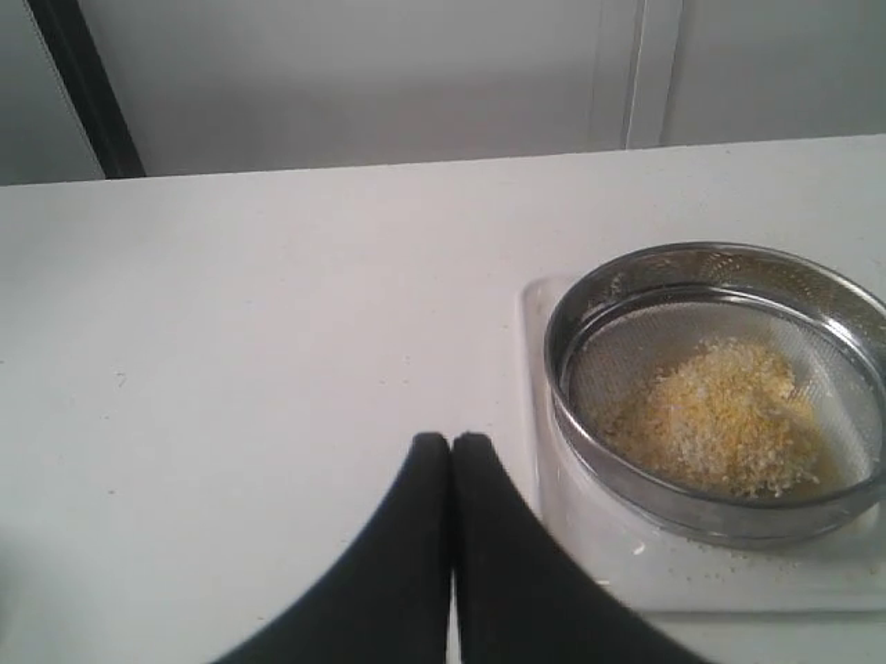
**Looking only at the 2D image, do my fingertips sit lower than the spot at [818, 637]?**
No.

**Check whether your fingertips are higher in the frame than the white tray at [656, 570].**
Yes.

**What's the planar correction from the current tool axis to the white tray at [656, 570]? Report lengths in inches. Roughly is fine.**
It's 4 inches right and 7 inches down in the gripper's frame.

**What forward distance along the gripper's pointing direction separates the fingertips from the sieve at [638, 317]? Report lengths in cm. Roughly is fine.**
About 36 centimeters along the axis.

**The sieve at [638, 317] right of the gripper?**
Yes

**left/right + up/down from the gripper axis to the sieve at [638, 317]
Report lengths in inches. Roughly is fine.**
To center the sieve at [638, 317] on the tool axis, the gripper moves 6 inches right and 4 inches down.

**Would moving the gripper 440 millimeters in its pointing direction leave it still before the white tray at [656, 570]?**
No

